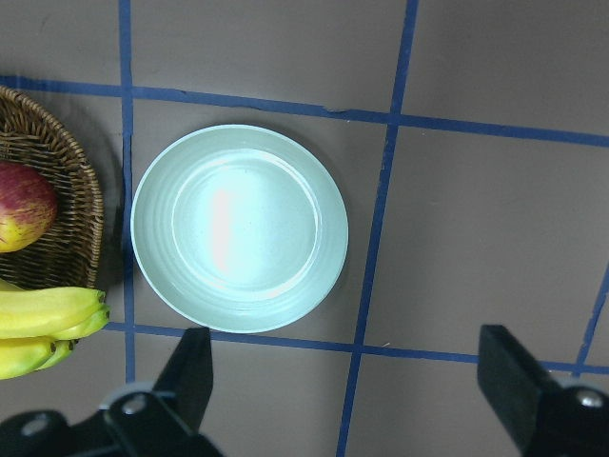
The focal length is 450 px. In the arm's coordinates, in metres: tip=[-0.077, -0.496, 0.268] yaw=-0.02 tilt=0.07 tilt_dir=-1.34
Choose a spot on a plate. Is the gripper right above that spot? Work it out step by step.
Plate: at (240, 228)
Going straight down, the gripper lands at: (325, 193)
Error right in the image: about -0.082 m
Error up in the image: about -0.034 m
Image right, in the arm's axes = (cos(yaw), sin(yaw)) = (cos(-0.02), sin(-0.02)) = (1.000, -0.020)
Image up, in the arm's axes = (-sin(yaw), cos(yaw)) = (0.020, 1.000)
Move = error right * image right + error up * image up = -0.082 * (1.000, -0.020) + (-0.034) * (0.020, 1.000) = (-0.083, -0.032) m
New position = tip + move = (-0.077, -0.496) + (-0.083, -0.032) = (-0.160, -0.528) m
Length of the move = sqrt((-0.083)^2 + (-0.032)^2) = 0.089 m
Lined up (within 0.02 m)? 0.089 >= 0.02, so no
